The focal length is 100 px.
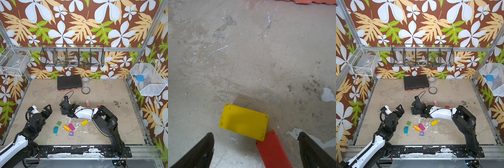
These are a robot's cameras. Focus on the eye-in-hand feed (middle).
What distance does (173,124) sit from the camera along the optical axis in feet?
0.52

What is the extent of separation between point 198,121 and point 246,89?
89 millimetres

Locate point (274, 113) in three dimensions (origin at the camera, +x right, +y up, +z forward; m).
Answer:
(0.034, -0.042, 0.145)

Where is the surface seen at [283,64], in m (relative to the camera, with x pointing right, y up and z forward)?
(0.054, 0.032, 0.164)

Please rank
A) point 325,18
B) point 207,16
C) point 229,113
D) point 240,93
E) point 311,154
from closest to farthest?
point 311,154, point 229,113, point 240,93, point 325,18, point 207,16

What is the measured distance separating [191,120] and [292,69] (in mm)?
181

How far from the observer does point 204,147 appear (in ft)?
0.27

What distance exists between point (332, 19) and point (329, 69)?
0.326 ft

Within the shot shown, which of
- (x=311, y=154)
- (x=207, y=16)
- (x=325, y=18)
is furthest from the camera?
(x=207, y=16)

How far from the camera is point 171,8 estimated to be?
228 millimetres

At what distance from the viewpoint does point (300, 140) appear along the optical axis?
8.8 centimetres

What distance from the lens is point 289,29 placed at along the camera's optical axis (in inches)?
7.13

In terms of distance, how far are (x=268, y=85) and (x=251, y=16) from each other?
14.3cm

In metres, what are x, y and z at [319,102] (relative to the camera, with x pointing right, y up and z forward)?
(0.103, -0.026, 0.142)

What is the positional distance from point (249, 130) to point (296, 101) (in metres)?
0.08

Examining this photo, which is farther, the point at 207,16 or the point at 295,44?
the point at 207,16

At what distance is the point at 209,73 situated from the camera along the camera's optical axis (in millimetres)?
174

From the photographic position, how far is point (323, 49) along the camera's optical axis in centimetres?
16.3

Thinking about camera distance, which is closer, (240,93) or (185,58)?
(240,93)

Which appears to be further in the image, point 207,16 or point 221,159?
point 207,16

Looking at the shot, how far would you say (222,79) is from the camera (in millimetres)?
168

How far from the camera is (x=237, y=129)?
11.9cm
